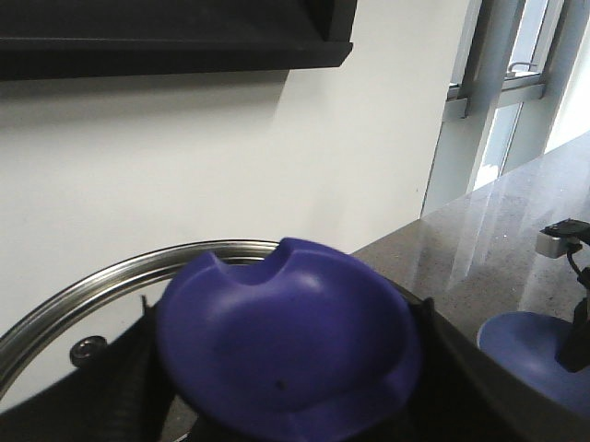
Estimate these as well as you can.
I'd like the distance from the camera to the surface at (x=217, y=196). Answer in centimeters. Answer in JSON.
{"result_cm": 47.1}

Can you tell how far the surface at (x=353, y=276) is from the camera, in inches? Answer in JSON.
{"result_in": 4.4}

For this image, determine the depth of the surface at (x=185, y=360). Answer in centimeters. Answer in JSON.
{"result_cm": 9.2}

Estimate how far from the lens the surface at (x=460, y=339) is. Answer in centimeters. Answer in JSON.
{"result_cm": 10.1}

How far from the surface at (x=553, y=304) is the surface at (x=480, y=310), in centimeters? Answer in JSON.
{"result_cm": 11.7}

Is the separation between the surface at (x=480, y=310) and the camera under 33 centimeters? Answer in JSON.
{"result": false}

